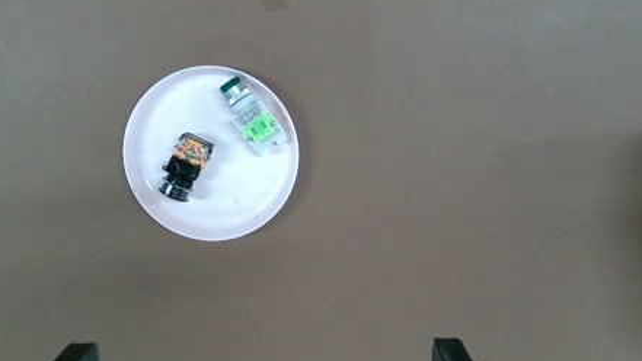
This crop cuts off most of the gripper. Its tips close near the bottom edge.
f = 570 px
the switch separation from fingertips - 430 mm
